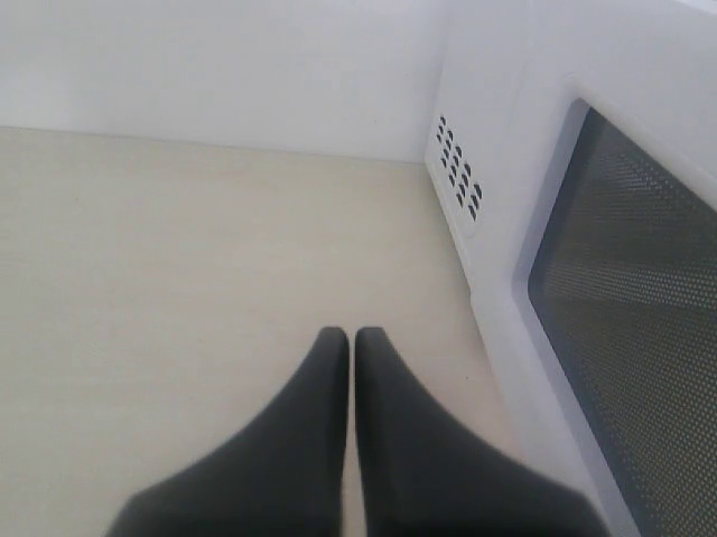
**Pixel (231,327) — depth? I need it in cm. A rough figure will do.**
Estimated at 40 cm.

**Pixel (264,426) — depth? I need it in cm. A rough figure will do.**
Estimated at 7 cm.

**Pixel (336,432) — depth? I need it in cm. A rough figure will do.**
Estimated at 8 cm.

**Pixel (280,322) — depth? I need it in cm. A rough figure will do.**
Estimated at 41 cm.

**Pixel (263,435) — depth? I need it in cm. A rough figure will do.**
Estimated at 7 cm.

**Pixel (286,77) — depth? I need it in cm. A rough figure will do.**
Estimated at 61 cm.

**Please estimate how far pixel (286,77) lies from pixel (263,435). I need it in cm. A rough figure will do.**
They're about 58 cm apart.

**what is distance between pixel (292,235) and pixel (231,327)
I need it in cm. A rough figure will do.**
Roughly 14 cm in a straight line.

